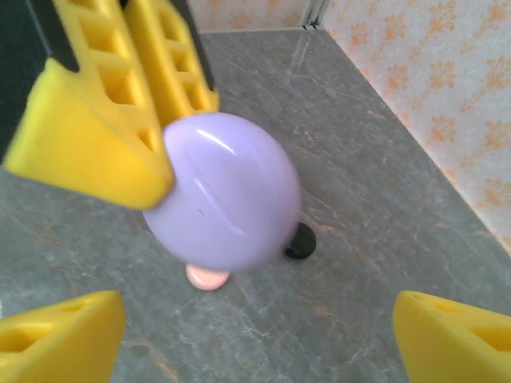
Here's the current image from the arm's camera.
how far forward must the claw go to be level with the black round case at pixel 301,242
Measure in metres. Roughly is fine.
0.25
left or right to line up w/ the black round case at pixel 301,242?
right
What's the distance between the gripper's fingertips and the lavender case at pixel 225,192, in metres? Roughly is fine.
0.04
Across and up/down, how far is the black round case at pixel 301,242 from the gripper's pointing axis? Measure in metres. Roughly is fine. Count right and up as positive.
[0.05, -0.16]
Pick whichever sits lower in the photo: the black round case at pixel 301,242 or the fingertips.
the fingertips
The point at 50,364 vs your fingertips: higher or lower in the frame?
lower
